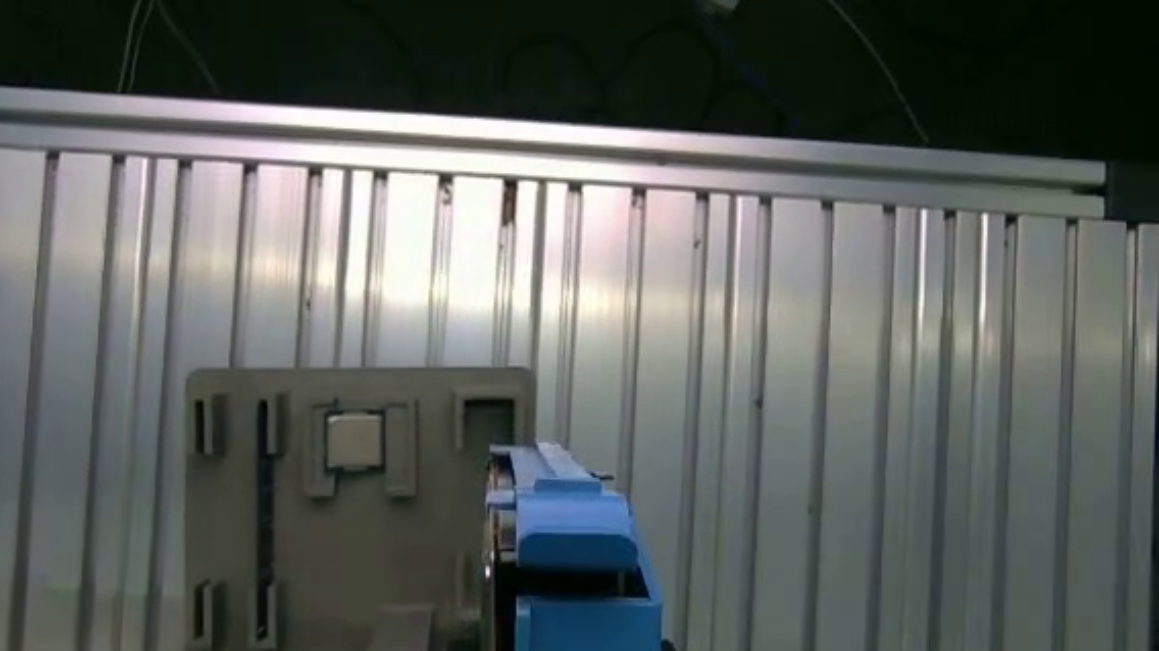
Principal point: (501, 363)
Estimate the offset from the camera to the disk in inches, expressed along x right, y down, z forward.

(0.4, 1.4, 4.4)

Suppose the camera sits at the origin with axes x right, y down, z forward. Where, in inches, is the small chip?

(-3.4, 1.8, 18.6)

